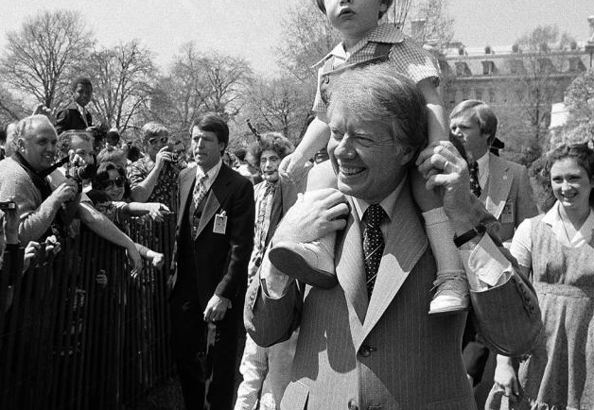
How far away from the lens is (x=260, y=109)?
42.6 m

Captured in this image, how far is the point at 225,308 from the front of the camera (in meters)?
4.58

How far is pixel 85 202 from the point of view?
4661 mm

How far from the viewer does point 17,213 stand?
3678 millimetres

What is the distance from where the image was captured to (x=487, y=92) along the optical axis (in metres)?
72.3

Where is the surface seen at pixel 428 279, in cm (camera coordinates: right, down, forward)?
(39, 22, 200)

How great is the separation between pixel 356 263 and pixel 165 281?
15.1ft

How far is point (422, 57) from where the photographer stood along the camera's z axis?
8.43 ft

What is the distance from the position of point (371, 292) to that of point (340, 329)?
0.48 feet

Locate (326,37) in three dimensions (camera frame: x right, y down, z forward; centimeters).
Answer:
(141, -803, 3175)

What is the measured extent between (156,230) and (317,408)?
4.11 m

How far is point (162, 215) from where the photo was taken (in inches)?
237

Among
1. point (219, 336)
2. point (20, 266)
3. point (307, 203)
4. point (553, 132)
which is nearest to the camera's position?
point (307, 203)

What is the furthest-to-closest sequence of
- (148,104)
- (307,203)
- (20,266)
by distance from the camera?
1. (148,104)
2. (20,266)
3. (307,203)

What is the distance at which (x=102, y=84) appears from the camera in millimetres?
46711

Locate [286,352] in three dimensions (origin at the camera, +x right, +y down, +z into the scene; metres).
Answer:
(-0.04, 0.52, 2.35)

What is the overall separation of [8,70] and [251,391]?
154 ft

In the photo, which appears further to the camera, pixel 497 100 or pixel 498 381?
pixel 497 100

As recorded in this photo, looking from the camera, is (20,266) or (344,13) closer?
(344,13)

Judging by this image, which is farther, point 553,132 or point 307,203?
point 553,132

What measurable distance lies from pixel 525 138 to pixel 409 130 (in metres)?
60.1

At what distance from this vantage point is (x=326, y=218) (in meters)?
2.08

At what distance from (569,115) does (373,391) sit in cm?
3754
